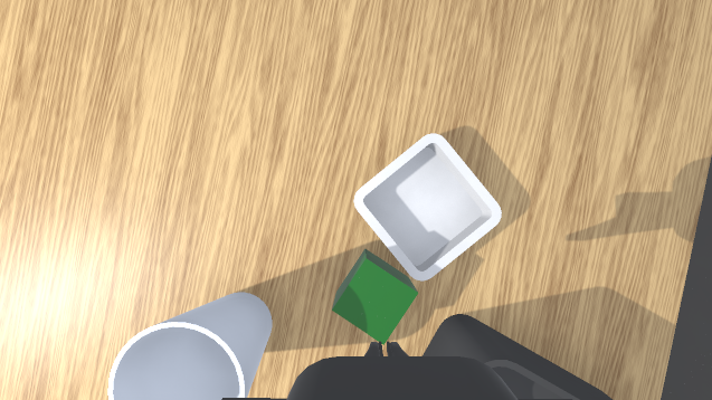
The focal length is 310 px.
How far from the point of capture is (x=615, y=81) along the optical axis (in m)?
0.274

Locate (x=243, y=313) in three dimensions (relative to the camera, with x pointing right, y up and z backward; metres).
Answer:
(-0.083, -0.084, -0.229)

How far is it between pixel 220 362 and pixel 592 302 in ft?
1.069

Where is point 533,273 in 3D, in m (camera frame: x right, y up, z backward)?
(0.157, -0.065, -0.275)

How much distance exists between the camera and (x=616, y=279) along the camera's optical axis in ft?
0.900

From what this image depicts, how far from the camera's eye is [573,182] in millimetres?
275

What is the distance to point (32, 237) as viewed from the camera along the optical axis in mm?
281

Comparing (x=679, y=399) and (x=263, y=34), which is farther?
(x=679, y=399)

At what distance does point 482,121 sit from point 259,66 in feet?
0.670

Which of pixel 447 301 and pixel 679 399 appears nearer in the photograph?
pixel 447 301

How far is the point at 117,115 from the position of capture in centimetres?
28.0

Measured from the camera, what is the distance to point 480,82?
0.905ft

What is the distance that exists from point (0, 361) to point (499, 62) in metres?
0.522

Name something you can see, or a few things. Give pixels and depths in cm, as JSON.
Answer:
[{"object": "cup", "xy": [195, 354], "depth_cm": 24.8}, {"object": "tray", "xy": [427, 207], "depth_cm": 27.3}, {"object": "cube", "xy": [375, 296], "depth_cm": 23.1}]

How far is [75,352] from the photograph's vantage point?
28.1cm

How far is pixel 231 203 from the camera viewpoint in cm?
27.9

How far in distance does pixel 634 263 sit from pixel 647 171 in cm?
8.2
